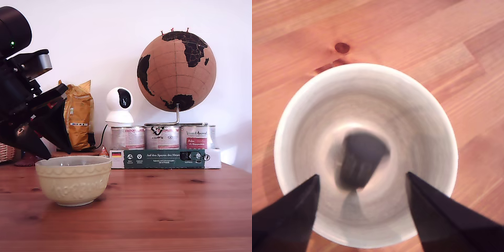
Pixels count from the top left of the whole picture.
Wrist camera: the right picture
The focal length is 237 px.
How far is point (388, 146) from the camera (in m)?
0.214
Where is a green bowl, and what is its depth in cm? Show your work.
Pixel: (295, 123)
Edge pixels: (315, 232), (415, 80)
Span in pixels = sqrt((415 - 315)^2 + (232 - 80)^2) = 182 px
Actual span ≈ 12.3 cm
Distance = focal length * actual span / span in pixels = 237 * 12.3 / 182 = 16.0 cm
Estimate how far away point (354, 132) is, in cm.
21.3
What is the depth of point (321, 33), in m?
0.246
